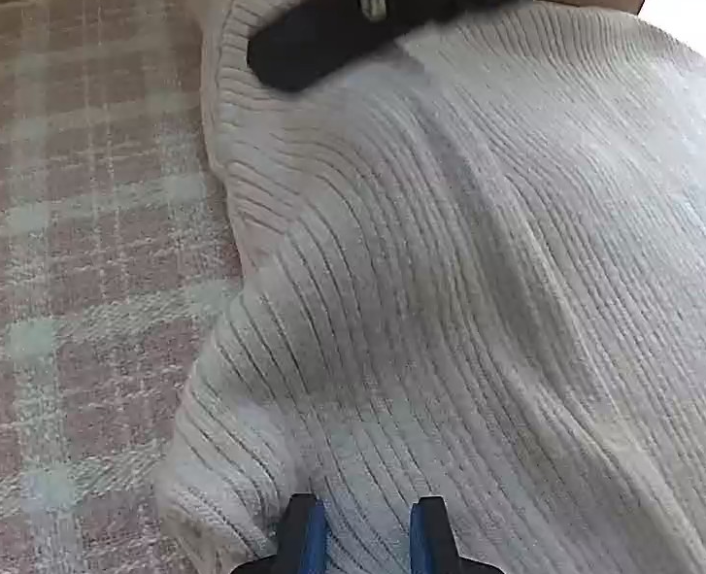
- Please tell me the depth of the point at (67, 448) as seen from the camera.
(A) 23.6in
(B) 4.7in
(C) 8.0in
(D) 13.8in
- (B) 4.7in
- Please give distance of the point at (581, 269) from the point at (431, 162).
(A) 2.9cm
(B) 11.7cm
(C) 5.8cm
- (C) 5.8cm
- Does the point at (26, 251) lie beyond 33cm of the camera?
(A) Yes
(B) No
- (B) No
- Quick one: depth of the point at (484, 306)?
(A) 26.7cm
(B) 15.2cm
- (B) 15.2cm
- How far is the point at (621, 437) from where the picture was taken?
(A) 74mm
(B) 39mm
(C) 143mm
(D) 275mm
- (C) 143mm
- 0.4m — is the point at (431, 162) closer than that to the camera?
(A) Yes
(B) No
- (A) Yes
